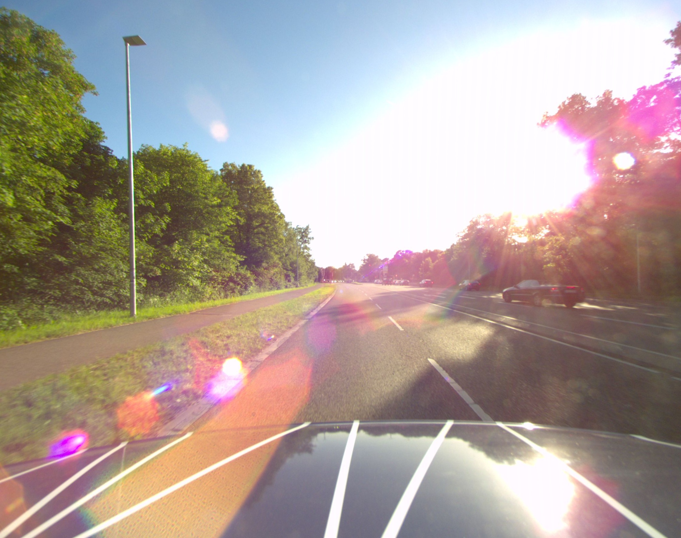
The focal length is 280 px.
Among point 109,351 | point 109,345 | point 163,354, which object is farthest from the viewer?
point 109,345

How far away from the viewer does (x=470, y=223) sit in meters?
59.2

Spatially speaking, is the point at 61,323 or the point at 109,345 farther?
the point at 61,323

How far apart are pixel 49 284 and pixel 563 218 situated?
34.4 m

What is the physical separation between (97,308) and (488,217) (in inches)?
2370

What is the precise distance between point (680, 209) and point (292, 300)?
2311 cm

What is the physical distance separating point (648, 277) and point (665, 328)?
73.5 feet

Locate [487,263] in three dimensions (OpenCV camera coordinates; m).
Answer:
(26.65, -1.02, 48.64)

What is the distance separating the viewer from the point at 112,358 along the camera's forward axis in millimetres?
6458

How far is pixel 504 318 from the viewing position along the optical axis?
10127mm

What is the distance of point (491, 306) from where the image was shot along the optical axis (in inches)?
559

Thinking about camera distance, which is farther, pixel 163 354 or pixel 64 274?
pixel 64 274

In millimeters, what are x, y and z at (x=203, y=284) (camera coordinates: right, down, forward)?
(-8607, 1040, 18174)

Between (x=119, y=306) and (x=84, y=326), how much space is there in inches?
135

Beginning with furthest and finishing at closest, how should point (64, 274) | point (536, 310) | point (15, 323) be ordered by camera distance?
1. point (536, 310)
2. point (64, 274)
3. point (15, 323)

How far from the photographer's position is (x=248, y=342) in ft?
25.2

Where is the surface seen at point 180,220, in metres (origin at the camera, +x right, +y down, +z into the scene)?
(-11.14, -3.37, 20.38)

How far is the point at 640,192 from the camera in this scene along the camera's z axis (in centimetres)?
1562

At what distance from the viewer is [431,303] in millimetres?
16844

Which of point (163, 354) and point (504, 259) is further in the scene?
point (504, 259)

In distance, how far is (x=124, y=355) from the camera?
668cm

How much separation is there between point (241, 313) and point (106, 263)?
220 inches

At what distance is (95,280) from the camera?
33.3 ft
